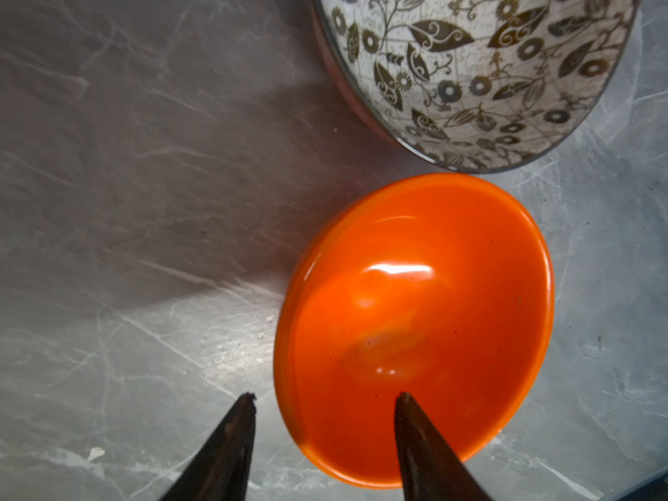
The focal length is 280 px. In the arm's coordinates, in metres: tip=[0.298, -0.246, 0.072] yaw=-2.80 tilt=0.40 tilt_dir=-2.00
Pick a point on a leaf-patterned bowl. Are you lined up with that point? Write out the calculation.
Leaf-patterned bowl: at (475, 79)
Spot straight below the gripper: (296, 330)
Offset right in the image ~ 0.081 m
Offset up in the image ~ 0.114 m
Image right, in the arm's axes = (cos(yaw), sin(yaw)) = (cos(-2.80), sin(-2.80)) = (-0.942, -0.335)
Image up, in the arm's axes = (-sin(yaw), cos(yaw)) = (0.335, -0.942)
Move = offset right * image right + offset up * image up = 0.081 * (-0.942, -0.335) + 0.114 * (0.335, -0.942) = (-0.038, -0.135) m
Target = tip + move = (0.298, -0.246) + (-0.038, -0.135) = (0.260, -0.381) m
Distance to move = sqrt((-0.038)**2 + (-0.135)**2) = 0.140 m
Lined up (within 0.02 m)? 0.140 >= 0.02, so no
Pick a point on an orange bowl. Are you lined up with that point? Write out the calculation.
Orange bowl: at (418, 304)
Spot straight below the gripper: (296, 330)
Offset right in the image ~ 0.054 m
Offset up in the image ~ 0.018 m
Image right, in the arm's axes = (cos(yaw), sin(yaw)) = (cos(-2.80), sin(-2.80)) = (-0.942, -0.335)
Image up, in the arm's axes = (-sin(yaw), cos(yaw)) = (0.335, -0.942)
Move = offset right * image right + offset up * image up = 0.054 * (-0.942, -0.335) + 0.018 * (0.335, -0.942) = (-0.045, -0.035) m
Target = tip + move = (0.298, -0.246) + (-0.045, -0.035) = (0.253, -0.281) m
Distance to move = sqrt((-0.045)**2 + (-0.035)**2) = 0.057 m
Lined up (within 0.02 m)? 0.057 >= 0.02, so no
